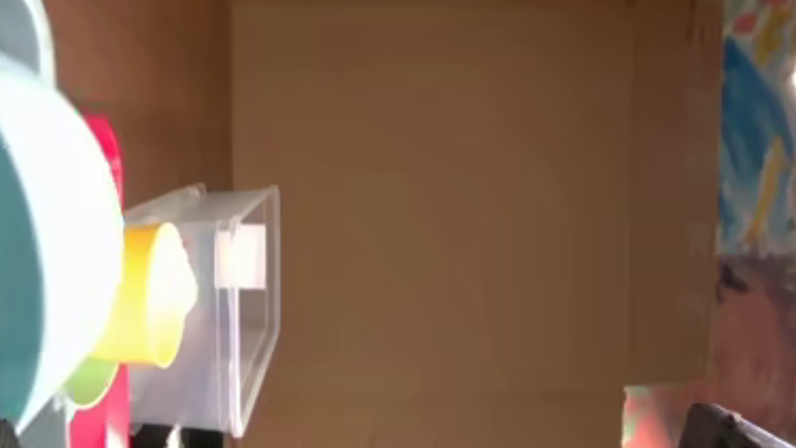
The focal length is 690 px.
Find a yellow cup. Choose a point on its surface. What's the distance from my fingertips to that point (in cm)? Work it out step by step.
Where the fingertips would meet: at (339, 436), depth ~ 9.5 cm
Yellow cup: at (160, 289), depth ~ 35.3 cm
Ahead = object depth - fingertip depth = 35.3 - 9.5 = 25.8 cm
Right of the fingertips ~ -9.4 cm
Down from the fingertips ~ 1.6 cm
Distance = sqrt(ahead**2 + right**2 + down**2) = sqrt(25.8**2 + (-9.4)**2 + 1.6**2) = 27.5 cm
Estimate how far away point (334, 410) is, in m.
1.13
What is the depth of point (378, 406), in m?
1.13
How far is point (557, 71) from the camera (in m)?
1.06
